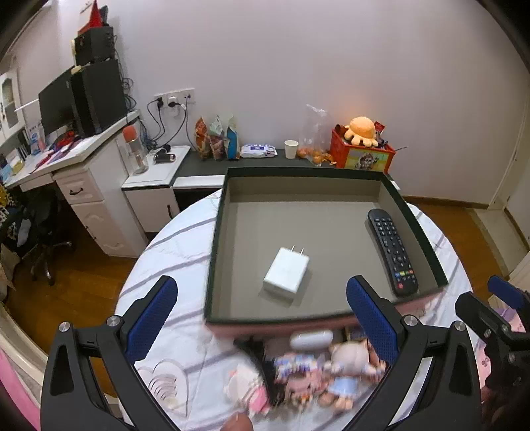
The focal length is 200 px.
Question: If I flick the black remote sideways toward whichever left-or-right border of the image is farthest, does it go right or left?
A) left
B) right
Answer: A

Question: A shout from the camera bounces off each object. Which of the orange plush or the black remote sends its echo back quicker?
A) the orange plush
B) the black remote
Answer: B

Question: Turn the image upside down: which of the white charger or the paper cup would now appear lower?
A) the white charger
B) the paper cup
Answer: B

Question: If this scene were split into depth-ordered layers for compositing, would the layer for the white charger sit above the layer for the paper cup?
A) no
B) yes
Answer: B

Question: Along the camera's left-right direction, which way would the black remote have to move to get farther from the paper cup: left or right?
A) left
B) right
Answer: B

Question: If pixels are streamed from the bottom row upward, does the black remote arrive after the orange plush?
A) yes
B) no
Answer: B

